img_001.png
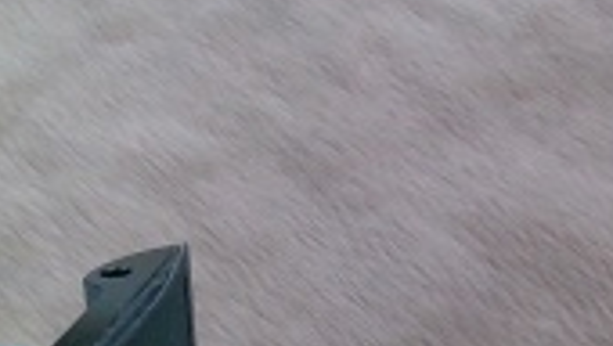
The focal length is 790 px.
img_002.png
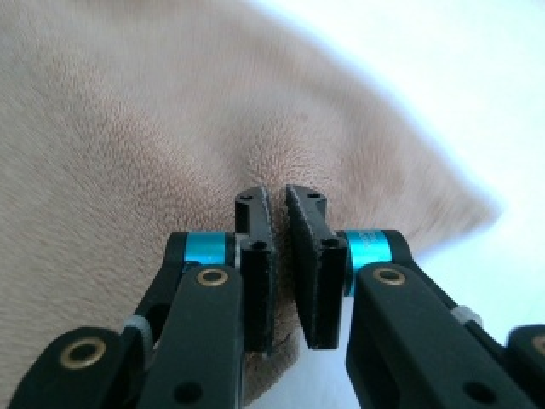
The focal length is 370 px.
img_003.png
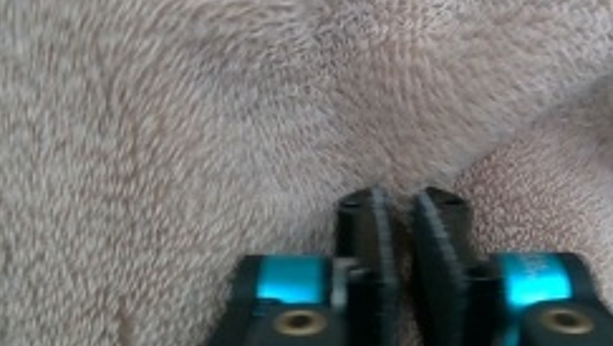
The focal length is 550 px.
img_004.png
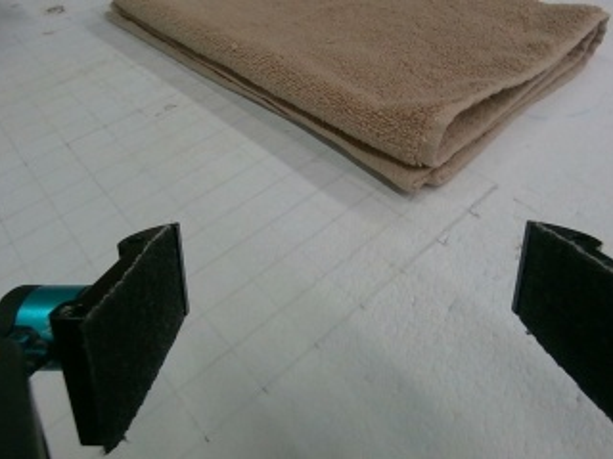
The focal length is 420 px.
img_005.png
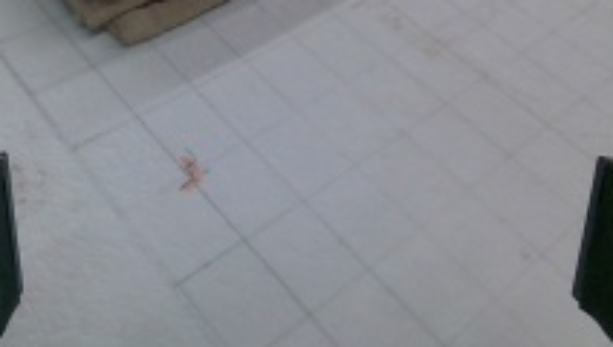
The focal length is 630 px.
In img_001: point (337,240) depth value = 20.2 cm
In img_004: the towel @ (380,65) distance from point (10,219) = 20.8 cm
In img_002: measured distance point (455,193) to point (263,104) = 8.8 cm
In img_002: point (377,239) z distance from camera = 8.8 cm
